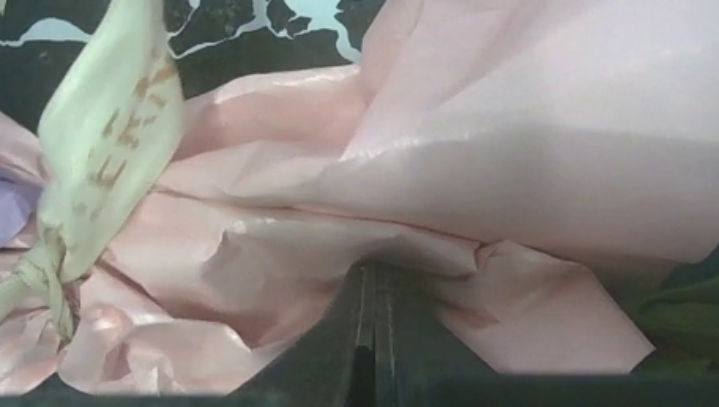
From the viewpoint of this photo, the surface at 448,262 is 12.0 cm away.
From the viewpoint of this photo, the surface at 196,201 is 13.3 cm away.
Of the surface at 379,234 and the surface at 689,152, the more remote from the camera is the surface at 379,234.
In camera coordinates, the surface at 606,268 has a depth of 11.4 cm.
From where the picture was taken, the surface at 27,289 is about 14.1 cm away.
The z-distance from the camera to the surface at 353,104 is 13.2 cm.
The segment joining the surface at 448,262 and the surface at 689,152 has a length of 4.5 cm.
